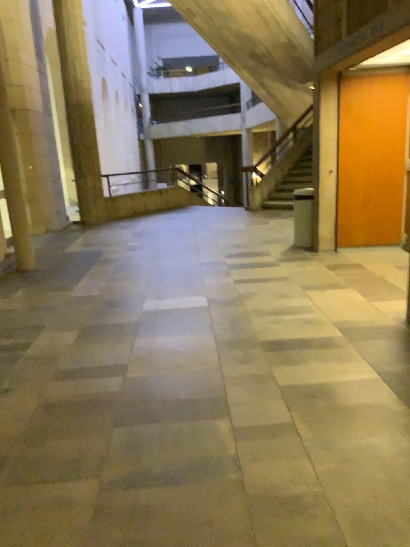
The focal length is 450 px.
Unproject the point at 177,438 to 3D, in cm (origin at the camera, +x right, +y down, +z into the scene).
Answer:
(-13, 82, 218)

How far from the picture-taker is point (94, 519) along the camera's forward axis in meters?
1.71

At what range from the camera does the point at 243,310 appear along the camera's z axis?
12.6ft

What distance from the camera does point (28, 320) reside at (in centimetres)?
389

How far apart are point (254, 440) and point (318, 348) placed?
3.63ft

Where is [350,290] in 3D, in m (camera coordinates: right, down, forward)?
(1.36, 0.22, 4.24)

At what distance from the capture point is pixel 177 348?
125 inches

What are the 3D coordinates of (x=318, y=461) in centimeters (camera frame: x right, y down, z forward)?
(49, 84, 196)

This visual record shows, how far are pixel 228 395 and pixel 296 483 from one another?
0.75 metres

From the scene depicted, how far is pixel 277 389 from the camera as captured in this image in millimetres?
2568

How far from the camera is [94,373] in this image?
9.41ft

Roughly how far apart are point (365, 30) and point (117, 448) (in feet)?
12.2

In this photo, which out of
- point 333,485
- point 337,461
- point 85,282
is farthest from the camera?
point 85,282

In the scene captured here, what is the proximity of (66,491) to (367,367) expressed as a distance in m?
1.82

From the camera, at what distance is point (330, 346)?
3084 millimetres

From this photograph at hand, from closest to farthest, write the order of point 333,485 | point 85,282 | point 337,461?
point 333,485 < point 337,461 < point 85,282

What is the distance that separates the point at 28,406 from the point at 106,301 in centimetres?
181

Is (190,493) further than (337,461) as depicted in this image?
No

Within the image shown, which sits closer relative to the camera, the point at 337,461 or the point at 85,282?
the point at 337,461

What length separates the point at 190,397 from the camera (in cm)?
253

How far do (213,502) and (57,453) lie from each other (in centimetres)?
80

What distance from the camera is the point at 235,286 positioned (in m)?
4.49
